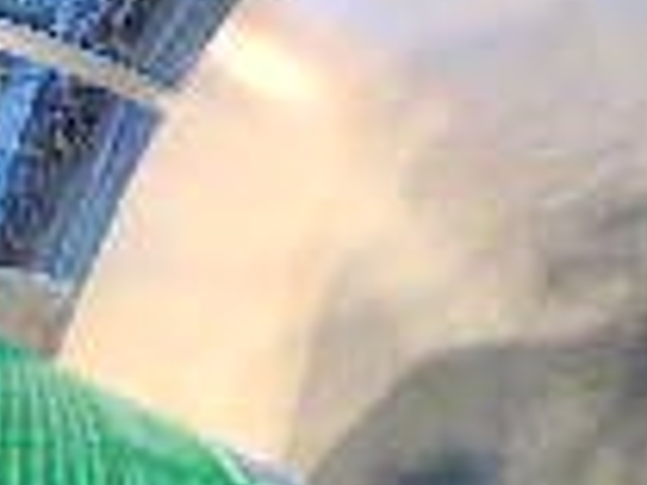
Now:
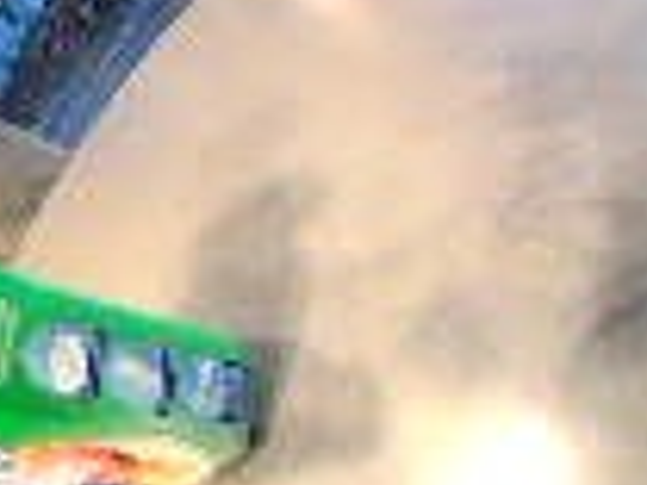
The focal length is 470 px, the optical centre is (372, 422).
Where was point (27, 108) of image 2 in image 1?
[24, 242]
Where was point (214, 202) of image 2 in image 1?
[255, 350]
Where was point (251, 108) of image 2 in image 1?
[271, 227]
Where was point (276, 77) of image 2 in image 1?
[291, 183]
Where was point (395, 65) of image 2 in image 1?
[450, 144]
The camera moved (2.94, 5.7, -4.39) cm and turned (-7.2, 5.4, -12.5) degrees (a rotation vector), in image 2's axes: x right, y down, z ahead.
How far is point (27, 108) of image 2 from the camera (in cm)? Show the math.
In image 1: (24, 242)
Lens distortion: too large to triangulate
Depth ~ 224.0 cm
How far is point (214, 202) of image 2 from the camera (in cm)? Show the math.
In image 1: (255, 350)
Lens distortion: too large to triangulate
Depth ~ 27.3 cm
